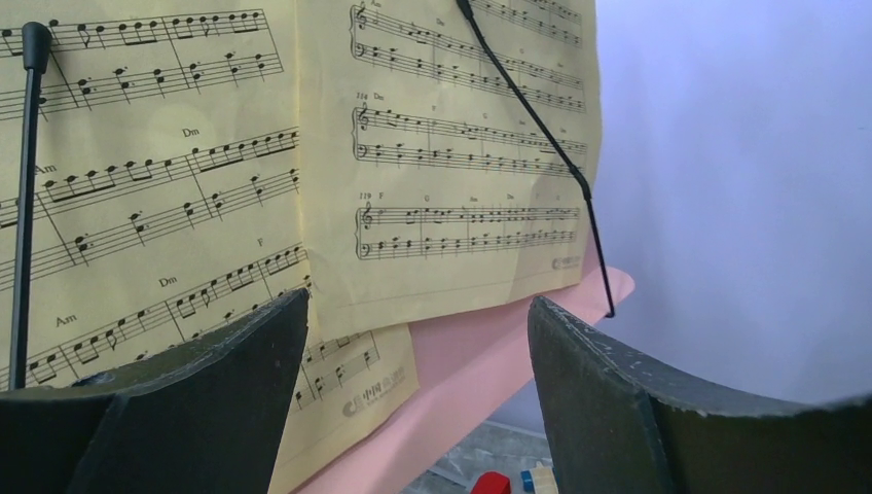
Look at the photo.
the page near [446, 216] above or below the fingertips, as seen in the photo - above
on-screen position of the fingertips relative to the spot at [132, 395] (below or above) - above
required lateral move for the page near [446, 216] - right
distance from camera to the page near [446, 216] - 21.4 centimeters
